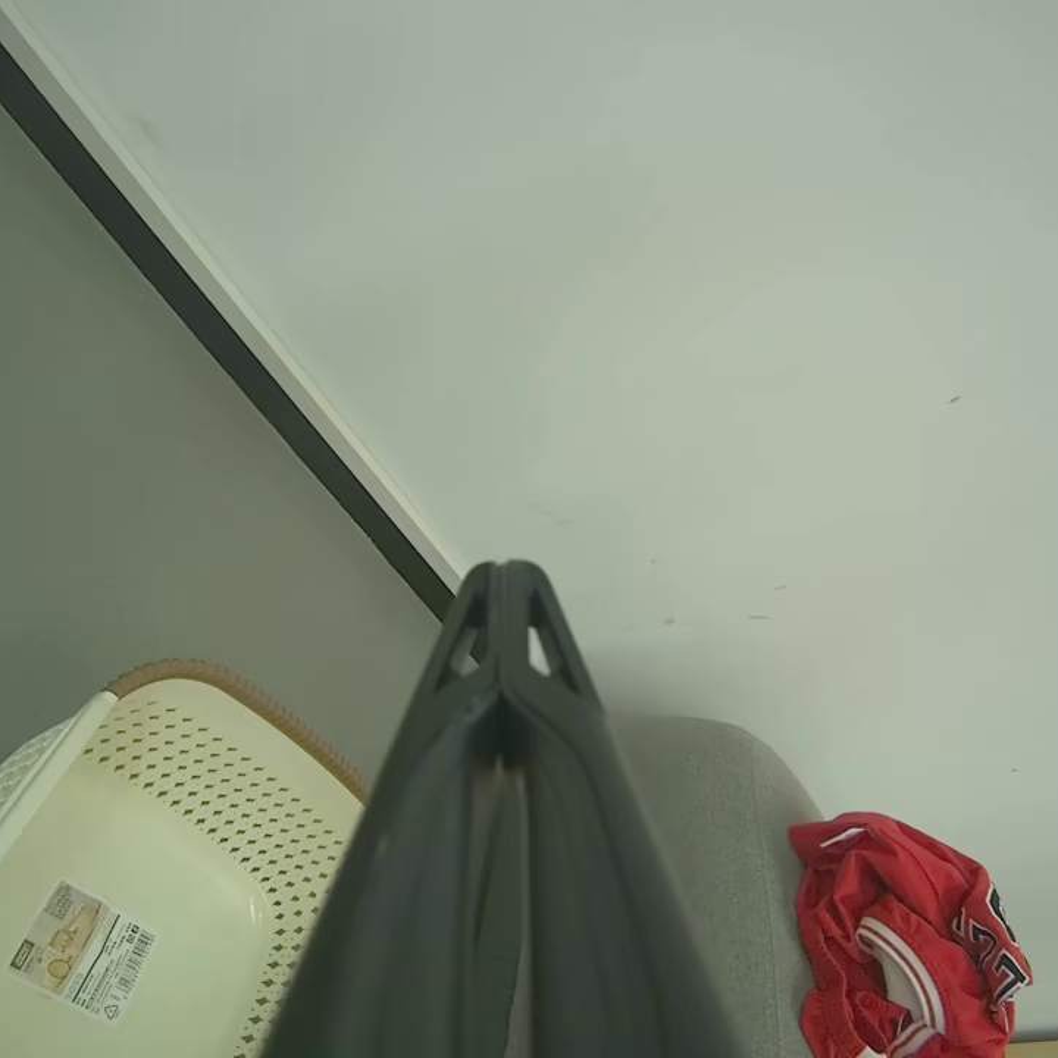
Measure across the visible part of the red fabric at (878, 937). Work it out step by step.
Real size ≈ 15.4 cm
Opposite edges: (803, 942), (1009, 930)
Apparent size = √((1009 - 803)² + (942 - 930)²) = 206 px
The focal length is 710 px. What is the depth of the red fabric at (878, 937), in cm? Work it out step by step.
Distance from the camera = focal length · real size / apparent size = 710 · 15.4 / 206 = 53.1 cm
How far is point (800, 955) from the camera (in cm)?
57.8
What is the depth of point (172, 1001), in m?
0.491
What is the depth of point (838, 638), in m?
0.787
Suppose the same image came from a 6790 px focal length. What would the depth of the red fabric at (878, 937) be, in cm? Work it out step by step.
Distance from the camera = focal length · real size / apparent size = 6790 · 15.4 / 206 = 507.6 cm
